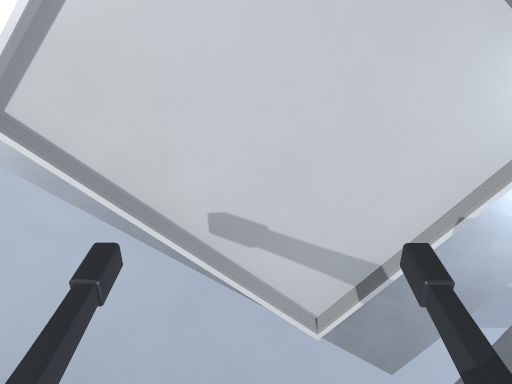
Q1. How far away from the fingertips is the tray seen at column 271, row 130? (Unit: inches) A rough figure will do.
A1. About 2 inches straight-line.

Q2. Determine the axial distance between the fingertips and the surface at column 129, row 245. (Unit: inches) A rough figure will do.
A2. The surface at column 129, row 245: 2 inches.

Q3. how far left-right is the surface at column 491, row 15 relative to the hand
(Unit: inches) A rough figure will do.
A3. I'd say 4 inches to the right.

Q4. How far past the fingertips, in the pointing direction, is the surface at column 491, row 15? (Unit: inches) A rough figure will do.
A4. 2 inches along the approach axis.

Q5. Along the line the hand is pointing, how far ahead of the fingertips does the surface at column 327, row 152 lie? (Unit: inches) A rough figure will do.
A5. Approx. 2 inches.

